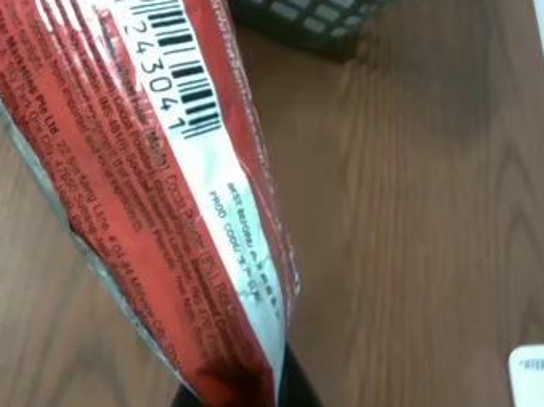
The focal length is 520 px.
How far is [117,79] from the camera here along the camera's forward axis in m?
0.07

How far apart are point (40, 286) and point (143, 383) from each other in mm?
107

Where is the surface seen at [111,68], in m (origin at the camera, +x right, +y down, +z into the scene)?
(-0.020, -0.017, 0.064)

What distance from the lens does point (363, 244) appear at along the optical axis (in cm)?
52.1

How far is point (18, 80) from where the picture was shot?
0.06m

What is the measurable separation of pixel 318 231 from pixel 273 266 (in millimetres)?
424

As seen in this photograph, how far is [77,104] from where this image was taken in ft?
0.21

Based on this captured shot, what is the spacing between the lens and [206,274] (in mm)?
73

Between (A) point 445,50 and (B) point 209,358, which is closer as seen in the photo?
(B) point 209,358

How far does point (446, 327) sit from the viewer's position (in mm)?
537

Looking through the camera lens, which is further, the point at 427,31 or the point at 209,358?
the point at 427,31

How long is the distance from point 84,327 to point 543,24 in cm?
76.3

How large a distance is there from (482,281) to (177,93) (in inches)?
22.46

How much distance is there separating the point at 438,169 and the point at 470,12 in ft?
0.86

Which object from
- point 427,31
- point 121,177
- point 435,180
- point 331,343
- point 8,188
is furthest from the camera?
point 427,31

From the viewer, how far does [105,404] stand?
0.37 meters

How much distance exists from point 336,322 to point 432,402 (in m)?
0.12

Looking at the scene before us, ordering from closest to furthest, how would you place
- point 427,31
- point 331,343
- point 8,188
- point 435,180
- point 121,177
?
point 121,177 → point 8,188 → point 331,343 → point 435,180 → point 427,31

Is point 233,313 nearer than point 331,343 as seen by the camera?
Yes

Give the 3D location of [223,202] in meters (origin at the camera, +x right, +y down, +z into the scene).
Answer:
(-0.007, 0.000, 0.074)

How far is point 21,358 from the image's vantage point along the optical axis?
0.36 meters

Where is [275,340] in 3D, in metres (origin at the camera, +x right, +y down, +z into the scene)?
(0.000, 0.021, 0.079)

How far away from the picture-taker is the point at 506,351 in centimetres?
56.2
